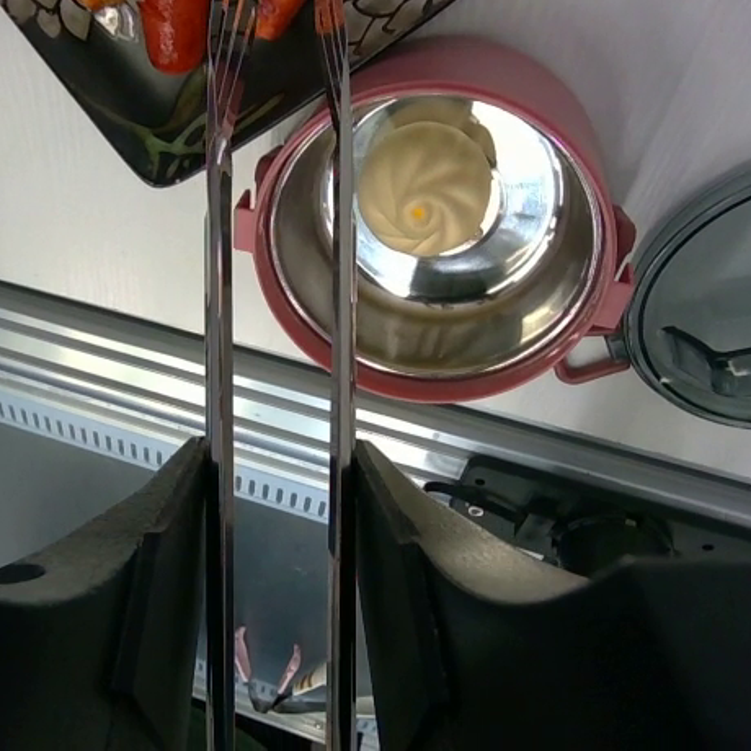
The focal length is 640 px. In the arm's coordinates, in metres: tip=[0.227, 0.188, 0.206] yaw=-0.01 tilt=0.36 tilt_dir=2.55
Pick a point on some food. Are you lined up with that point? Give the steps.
Food: pixel (423, 186)
Going straight down, the gripper lands at: (397, 185)
Gap right in the picture ≈ 0.011 m
Gap up in the picture ≈ 0.001 m
Picture right, in the arm's axes = (cos(yaw), sin(yaw)) = (cos(-0.01), sin(-0.01)) = (1.000, -0.010)
Picture up, in the arm's axes = (-sin(yaw), cos(yaw)) = (0.010, 1.000)
Move = gap right × picture right + gap up × picture up = 0.011 × (1.000, -0.010) + 0.001 × (0.010, 1.000) = (0.011, 0.001) m
New position = tip + move = (0.227, 0.188) + (0.011, 0.001) = (0.238, 0.189) m
Distance to move = √(0.011² + 0.001²) = 0.011 m
Lined up (within 0.02 m)? 0.011 < 0.02, so yes
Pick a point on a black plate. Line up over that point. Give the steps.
Black plate: pixel (147, 113)
Going straight down, the gripper lands at: (397, 185)
Gap right in the picture ≈ -0.124 m
Gap up in the picture ≈ 0.013 m
Picture right, in the arm's axes = (cos(yaw), sin(yaw)) = (cos(-0.01), sin(-0.01)) = (1.000, -0.010)
Picture up, in the arm's axes = (-sin(yaw), cos(yaw)) = (0.010, 1.000)
Move = gap right × picture right + gap up × picture up = -0.124 × (1.000, -0.010) + 0.013 × (0.010, 1.000) = (-0.124, 0.014) m
New position = tip + move = (0.227, 0.188) + (-0.124, 0.014) = (0.103, 0.202) m
Distance to move = √((-0.124)² + 0.014²) = 0.125 m
Lined up before the move (within 0.02 m)? 0.125 ≥ 0.02, so no
